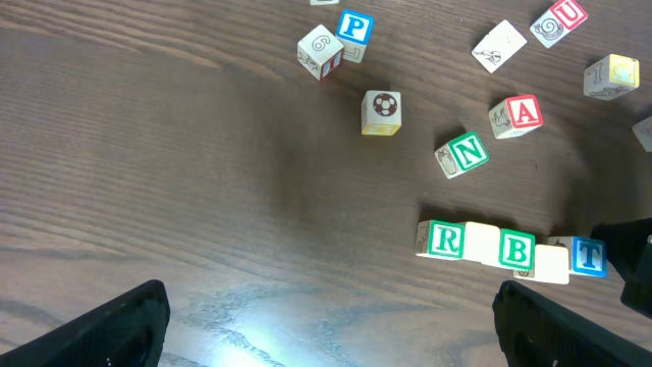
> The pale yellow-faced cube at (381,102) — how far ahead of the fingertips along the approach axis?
0.214 m
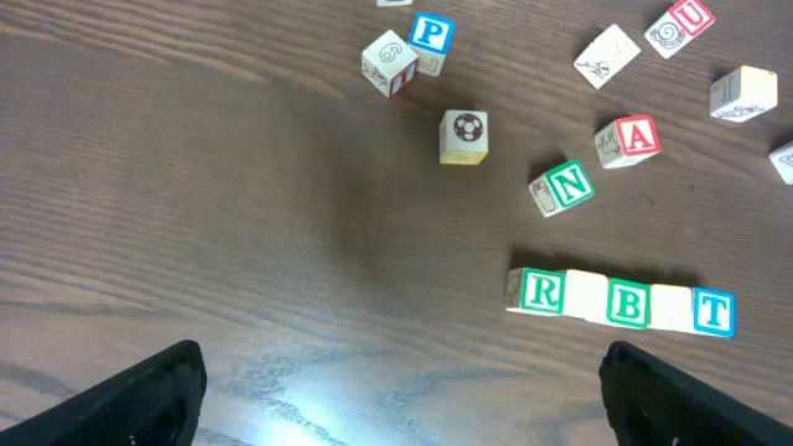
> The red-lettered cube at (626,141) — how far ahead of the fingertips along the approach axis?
0.219 m
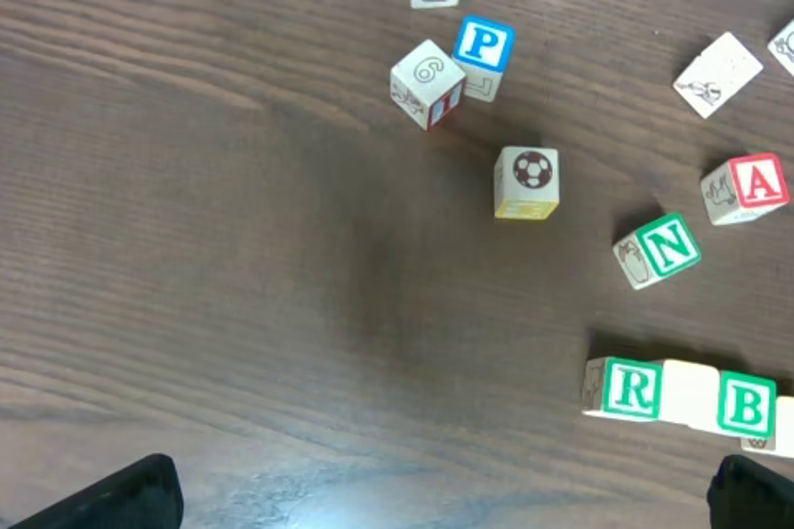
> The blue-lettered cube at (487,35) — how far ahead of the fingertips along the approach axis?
0.260 m
